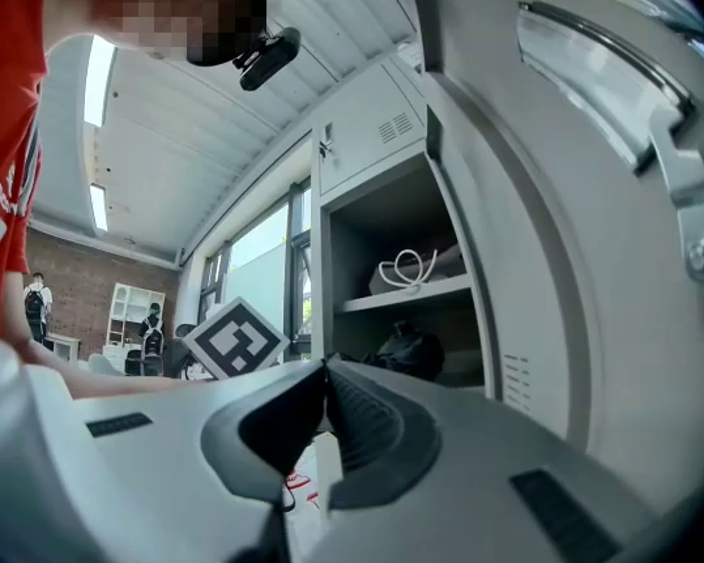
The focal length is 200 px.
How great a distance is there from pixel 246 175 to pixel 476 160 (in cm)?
219.6

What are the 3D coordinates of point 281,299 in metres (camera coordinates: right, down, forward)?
(-0.603, 0.165, 1.627)

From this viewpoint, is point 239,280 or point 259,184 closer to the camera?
point 259,184

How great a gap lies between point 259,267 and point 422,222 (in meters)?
1.89

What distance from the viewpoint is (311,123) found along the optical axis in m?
1.26

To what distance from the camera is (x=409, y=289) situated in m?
0.33

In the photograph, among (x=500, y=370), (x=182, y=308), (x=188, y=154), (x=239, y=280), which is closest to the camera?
(x=500, y=370)

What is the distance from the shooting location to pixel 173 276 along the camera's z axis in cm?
314.2

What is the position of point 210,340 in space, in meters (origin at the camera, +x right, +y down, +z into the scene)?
(-0.106, 0.047, 0.127)

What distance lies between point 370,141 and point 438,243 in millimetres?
338

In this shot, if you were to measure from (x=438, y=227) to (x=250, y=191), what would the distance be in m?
2.02

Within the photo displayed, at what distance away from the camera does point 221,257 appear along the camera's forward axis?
2.65 m

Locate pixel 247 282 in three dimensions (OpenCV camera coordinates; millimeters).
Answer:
(-1195, 32, 2075)

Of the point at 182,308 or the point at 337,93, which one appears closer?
the point at 337,93

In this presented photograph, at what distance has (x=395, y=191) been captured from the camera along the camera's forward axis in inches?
14.54

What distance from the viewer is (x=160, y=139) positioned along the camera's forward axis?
1.10 metres

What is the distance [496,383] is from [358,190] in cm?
37.3

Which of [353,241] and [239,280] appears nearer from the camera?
[353,241]

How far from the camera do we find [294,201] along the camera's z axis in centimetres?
169.5

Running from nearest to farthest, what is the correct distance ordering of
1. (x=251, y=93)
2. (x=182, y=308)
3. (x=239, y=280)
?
1. (x=251, y=93)
2. (x=239, y=280)
3. (x=182, y=308)

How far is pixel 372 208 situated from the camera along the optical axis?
42.0 centimetres

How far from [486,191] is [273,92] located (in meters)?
1.86

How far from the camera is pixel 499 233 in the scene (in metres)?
0.15
